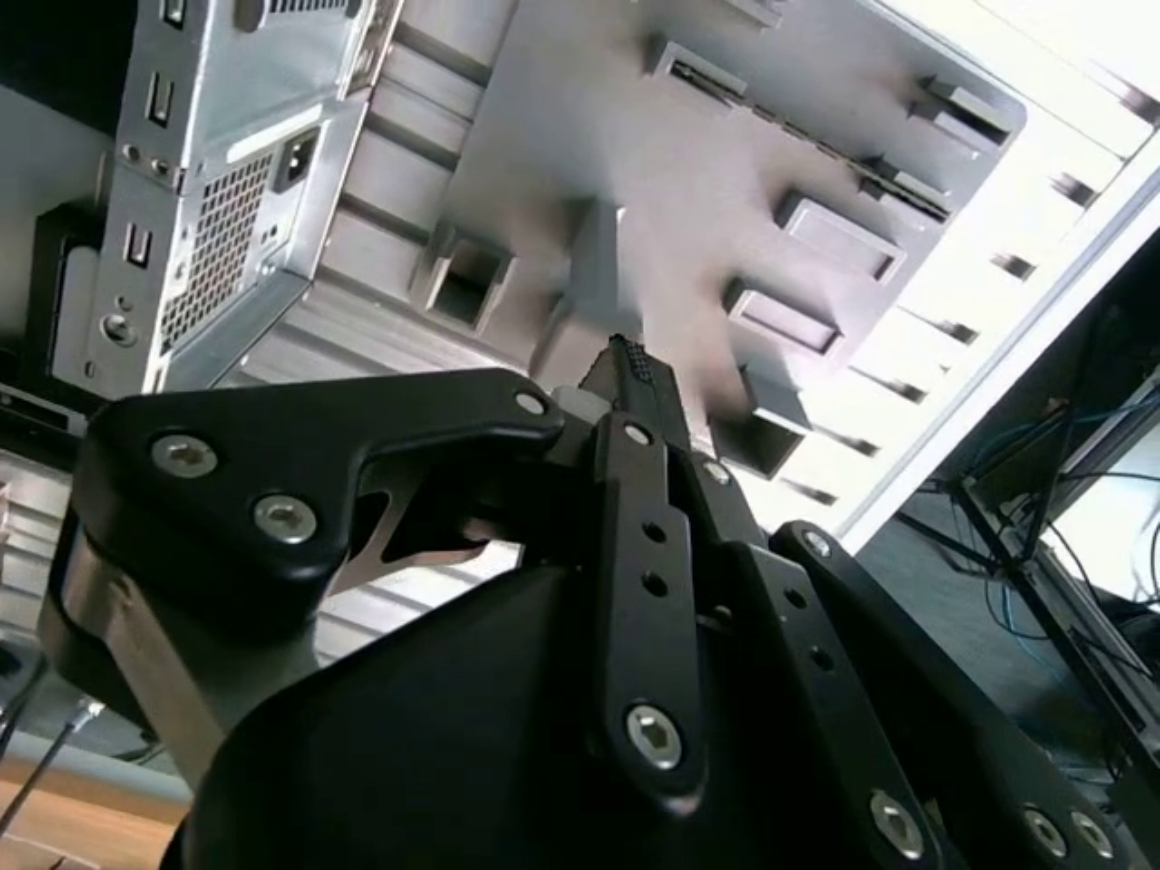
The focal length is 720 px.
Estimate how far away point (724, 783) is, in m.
0.072
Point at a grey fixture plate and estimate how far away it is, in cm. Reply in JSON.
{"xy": [577, 125], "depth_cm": 31.4}
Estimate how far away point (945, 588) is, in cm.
152.9
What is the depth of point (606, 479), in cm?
10.4
